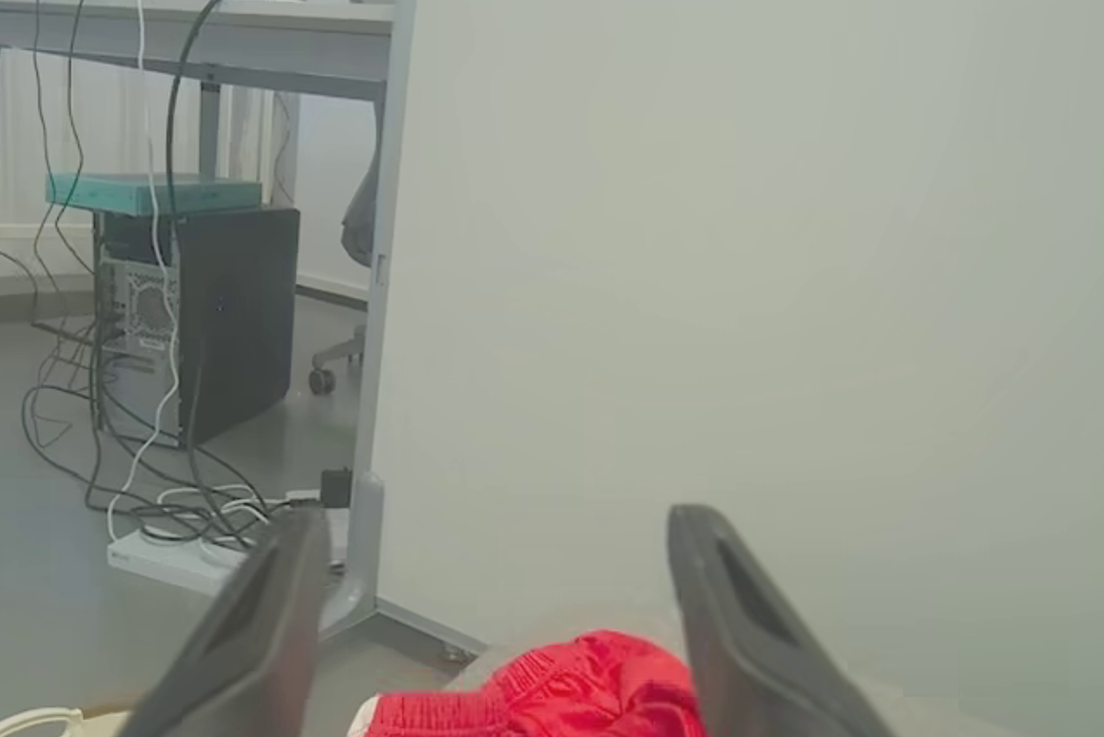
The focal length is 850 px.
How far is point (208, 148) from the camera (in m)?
1.886
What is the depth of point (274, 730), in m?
0.079
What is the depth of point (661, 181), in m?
0.775
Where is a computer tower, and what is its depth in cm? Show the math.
Location: (217, 271)
Opposite edges: (196, 211), (202, 440)
Size in the image = √((202 - 196)² + (440 - 211)²) = 229 px
Actual size ≈ 45.4 cm
Depth = focal length × actual size / size in the image = 850 × 45.4 / 229 = 168.5 cm
